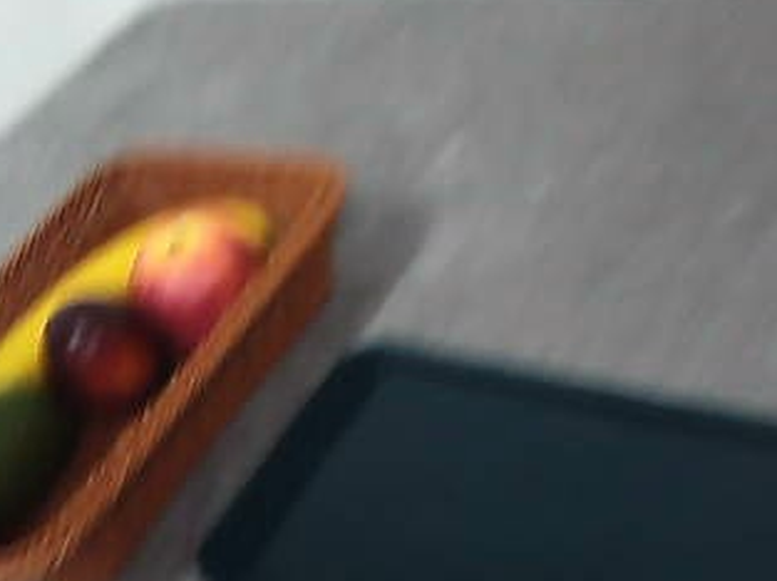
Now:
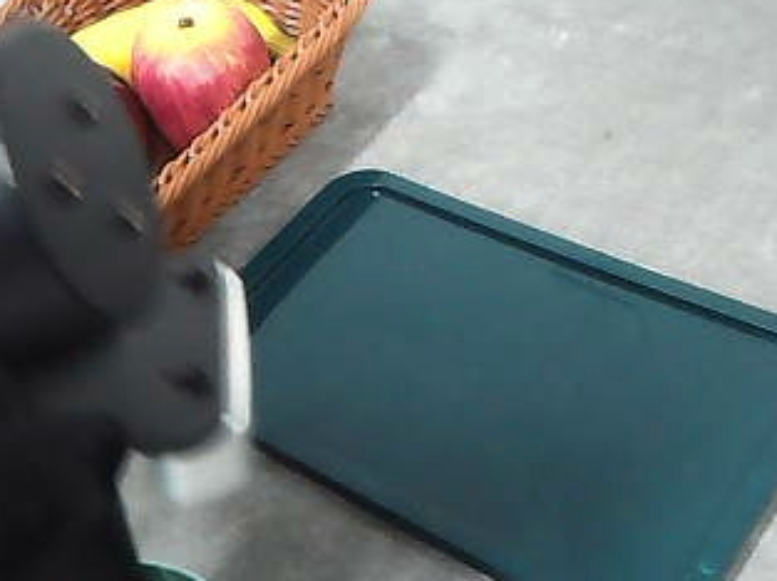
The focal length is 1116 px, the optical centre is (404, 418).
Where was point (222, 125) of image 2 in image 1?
[223, 328]
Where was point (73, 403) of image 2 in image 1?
moved
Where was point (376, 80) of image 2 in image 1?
[370, 256]
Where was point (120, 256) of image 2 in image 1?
moved
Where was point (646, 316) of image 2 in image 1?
[667, 443]
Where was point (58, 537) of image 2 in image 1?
moved
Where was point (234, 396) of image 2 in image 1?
moved
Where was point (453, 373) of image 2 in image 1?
[482, 532]
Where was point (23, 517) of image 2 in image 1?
moved
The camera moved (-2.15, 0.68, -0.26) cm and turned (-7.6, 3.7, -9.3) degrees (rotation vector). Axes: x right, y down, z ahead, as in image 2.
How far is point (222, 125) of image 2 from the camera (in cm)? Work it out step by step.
Match in image 1: (223, 328)
Lens distortion: small
With the camera's turn undone = (223, 328) rotated by (7.6, -3.7, 9.3) degrees = (173, 140)
Parallax in x = 173 - 222 = -49 px
Pixels from centre = 173 - 404 = -231 px
Depth = (focal length * move right - pixels from centre * move ahead) / parallax = (1116 * (-2.15) - (-231) * (-0.26)) / (-49) = (-2399.4 - 60.06) / (-49) = -2459.46 / (-49) = 50.2 cm
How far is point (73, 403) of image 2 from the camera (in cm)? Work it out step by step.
Match in image 1: it moved, so can't triangulate
Estimated depth ≈ 24.1 cm
